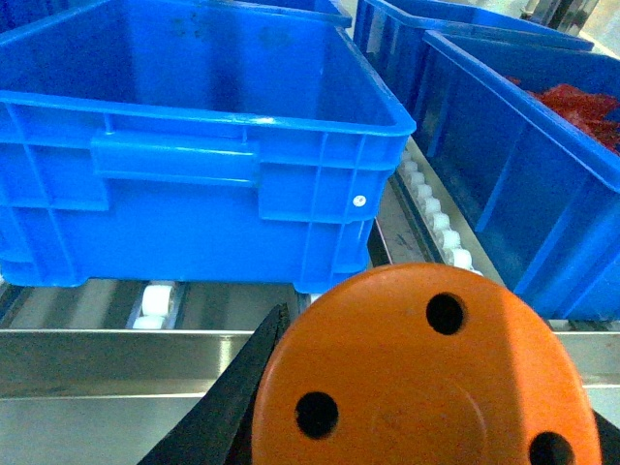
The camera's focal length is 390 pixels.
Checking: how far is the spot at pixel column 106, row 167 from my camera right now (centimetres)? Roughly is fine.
The camera is 24 cm from the spot at pixel column 106, row 167.
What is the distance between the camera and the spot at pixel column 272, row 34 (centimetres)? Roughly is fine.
Its depth is about 58 cm.
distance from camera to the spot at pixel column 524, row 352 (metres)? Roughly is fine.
That's 0.07 m.
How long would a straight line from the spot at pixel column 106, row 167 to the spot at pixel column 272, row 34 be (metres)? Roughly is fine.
Straight line: 0.44 m.
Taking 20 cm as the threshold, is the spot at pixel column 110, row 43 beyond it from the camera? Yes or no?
Yes.
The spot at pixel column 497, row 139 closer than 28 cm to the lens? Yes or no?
No.
